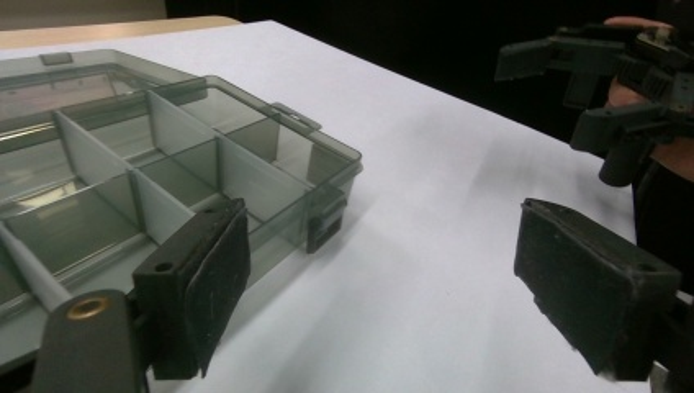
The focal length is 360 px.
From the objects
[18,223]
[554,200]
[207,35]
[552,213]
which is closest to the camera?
[552,213]

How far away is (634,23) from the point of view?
0.255m

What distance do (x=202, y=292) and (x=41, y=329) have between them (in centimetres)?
11.6

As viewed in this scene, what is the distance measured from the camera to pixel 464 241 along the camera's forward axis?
0.230m

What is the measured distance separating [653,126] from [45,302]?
28.7 cm

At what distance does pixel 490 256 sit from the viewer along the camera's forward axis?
22.4cm

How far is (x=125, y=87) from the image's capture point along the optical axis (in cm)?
27.5

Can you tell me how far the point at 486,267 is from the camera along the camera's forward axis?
21.6 cm

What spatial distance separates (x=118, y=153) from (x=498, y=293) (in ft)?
0.781

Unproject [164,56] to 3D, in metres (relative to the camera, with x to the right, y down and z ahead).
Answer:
(-0.182, -0.140, 0.350)

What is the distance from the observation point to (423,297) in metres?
0.188

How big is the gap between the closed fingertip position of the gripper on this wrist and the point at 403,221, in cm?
12.2

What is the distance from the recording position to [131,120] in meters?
0.212

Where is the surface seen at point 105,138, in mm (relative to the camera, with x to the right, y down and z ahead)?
(-139, -34, 203)

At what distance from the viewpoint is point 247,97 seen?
0.233 metres

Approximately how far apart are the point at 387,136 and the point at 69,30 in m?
0.382

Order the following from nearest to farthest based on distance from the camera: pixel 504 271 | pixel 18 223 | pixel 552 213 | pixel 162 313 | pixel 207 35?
pixel 162 313 < pixel 552 213 < pixel 18 223 < pixel 504 271 < pixel 207 35

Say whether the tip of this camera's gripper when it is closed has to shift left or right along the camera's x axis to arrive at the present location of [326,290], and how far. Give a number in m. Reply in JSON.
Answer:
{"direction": "left", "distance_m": 0.020}

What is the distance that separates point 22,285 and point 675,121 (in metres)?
0.306

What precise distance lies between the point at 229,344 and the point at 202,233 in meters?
0.093

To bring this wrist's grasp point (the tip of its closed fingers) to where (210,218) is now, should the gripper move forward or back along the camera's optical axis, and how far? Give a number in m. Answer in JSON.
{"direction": "back", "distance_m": 0.032}

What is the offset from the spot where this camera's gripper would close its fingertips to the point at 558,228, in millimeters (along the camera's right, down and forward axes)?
(37, 0, -35)

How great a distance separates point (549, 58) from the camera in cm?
25.5

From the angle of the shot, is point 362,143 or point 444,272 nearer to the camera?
point 444,272

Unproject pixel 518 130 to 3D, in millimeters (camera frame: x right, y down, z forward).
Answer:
(190, -74, 393)

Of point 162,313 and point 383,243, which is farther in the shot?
point 383,243
